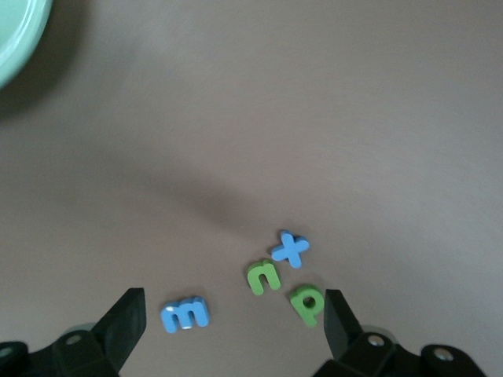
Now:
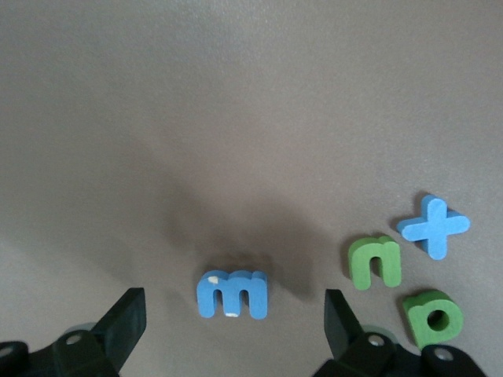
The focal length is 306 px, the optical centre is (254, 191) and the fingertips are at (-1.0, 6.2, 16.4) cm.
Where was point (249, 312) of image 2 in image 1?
[197, 323]
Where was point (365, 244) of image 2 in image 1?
[252, 268]
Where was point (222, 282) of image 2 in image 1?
[175, 309]
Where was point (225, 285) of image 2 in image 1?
[177, 310]
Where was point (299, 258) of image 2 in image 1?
[219, 284]
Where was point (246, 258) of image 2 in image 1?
[188, 291]
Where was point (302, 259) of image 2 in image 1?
[221, 284]
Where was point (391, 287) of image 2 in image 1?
[276, 289]
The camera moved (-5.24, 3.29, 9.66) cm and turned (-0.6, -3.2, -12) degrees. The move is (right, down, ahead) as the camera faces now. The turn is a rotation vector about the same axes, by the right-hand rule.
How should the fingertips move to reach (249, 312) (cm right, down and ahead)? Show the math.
In image 1: (197, 323)
Lens distortion: small
Corrected for the turn = (197, 323) rotated by (0.6, 3.2, 12) degrees = (189, 305)
Disparity in x = 189 - 249 = -60 px
Pixels from centre = 189 - 254 = -65 px
Depth = (focal length · move right - pixels from centre · move ahead) / disparity = (306 · (-5.24) - (-65) · 9.66) / (-60) = (-1603.44 - (-627.9)) / (-60) = -975.54 / (-60) = 16.3 cm
Right of the camera = (x - centre x) · depth / focal length = (249 - 254) · 16.3 / 306 = -0.3 cm
Down from the camera = (y - centre y) · depth / focal length = (312 - 191) · 16.3 / 306 = 6.4 cm
From the fingertips = (right, down, depth) - fingertips = (-0.3, 6.4, 16.3) - (-1.0, 6.2, 16.4) = (0.7, 0.2, -0.1) cm
Between the fingers? yes
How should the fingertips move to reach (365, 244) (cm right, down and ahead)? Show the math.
In image 1: (252, 268)
Lens distortion: small
Corrected for the turn = (252, 268) rotated by (0.6, 3.2, 12) degrees = (253, 264)
Disparity in x = 253 - 365 = -112 px
Pixels from centre = 253 - 254 = -1 px
Depth = (focal length · move right - pixels from centre · move ahead) / disparity = (306 · (-5.24) - (-1) · 9.66) / (-112) = (-1603.44 - (-9.66)) / (-112) = -1593.78 / (-112) = 14.2 cm
Right of the camera = (x - centre x) · depth / focal length = (365 - 254) · 14.2 / 306 = 5.2 cm
Down from the camera = (y - centre y) · depth / focal length = (244 - 191) · 14.2 / 306 = 2.5 cm
From the fingertips = (right, down, depth) - fingertips = (5.2, 2.5, 14.2) - (-1.0, 6.2, 16.4) = (6.2, -3.7, -2.2) cm
Between the fingers? no
